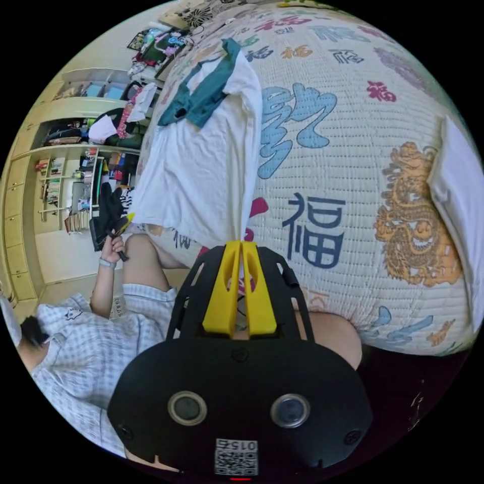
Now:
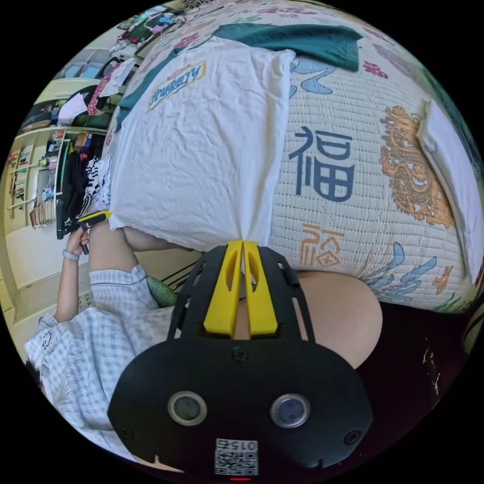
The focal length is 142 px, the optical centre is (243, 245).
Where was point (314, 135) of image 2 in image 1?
[305, 203]
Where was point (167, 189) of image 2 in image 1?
[192, 235]
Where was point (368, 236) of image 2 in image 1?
[352, 299]
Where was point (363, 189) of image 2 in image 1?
[351, 257]
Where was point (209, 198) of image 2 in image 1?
hidden
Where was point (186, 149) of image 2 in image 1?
[203, 204]
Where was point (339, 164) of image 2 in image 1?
[327, 233]
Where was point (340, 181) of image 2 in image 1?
[327, 249]
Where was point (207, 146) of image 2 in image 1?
[219, 206]
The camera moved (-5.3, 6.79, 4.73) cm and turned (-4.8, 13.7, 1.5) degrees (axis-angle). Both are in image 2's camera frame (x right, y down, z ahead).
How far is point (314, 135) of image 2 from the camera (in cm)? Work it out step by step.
In image 1: (305, 203)
Lens distortion: too large to triangulate
Depth by eye: about 13.8 cm
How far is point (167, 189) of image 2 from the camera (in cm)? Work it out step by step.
In image 1: (192, 235)
Lens distortion: too large to triangulate
Depth by eye: about 26.2 cm
